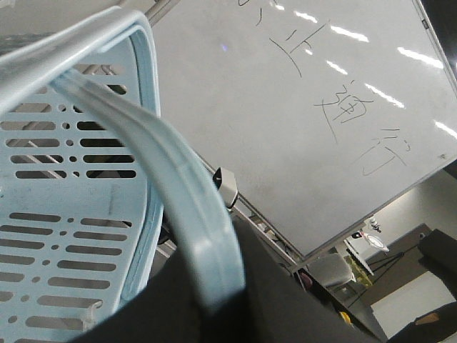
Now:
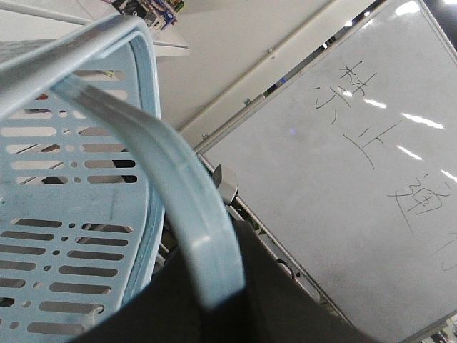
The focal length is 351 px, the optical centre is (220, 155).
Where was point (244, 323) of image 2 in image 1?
on the gripper
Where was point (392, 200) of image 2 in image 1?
[318, 109]
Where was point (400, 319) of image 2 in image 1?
[324, 224]
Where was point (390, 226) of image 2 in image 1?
[317, 136]
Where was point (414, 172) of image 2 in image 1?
[341, 78]
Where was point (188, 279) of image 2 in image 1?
on the gripper
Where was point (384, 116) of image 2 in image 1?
[312, 15]
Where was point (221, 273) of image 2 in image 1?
moved
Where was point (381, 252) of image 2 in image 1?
[307, 163]
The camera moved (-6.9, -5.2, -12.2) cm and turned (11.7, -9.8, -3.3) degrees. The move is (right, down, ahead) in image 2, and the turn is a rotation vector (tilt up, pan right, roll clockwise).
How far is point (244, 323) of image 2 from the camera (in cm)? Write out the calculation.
Same point in image 1: it moves with the camera, so can't triangulate
Depth by eye ≈ 7.5 cm
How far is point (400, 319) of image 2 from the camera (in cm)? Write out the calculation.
Same point in image 1: (324, 224)
Lens distortion: small
With the camera's turn undone = (324, 224) rotated by (-11.7, 9.8, 3.3) degrees = (397, 320)
Shift in x = 397 - 400 = -3 px, too small to triangulate
Depth by eye ≈ 138.6 cm
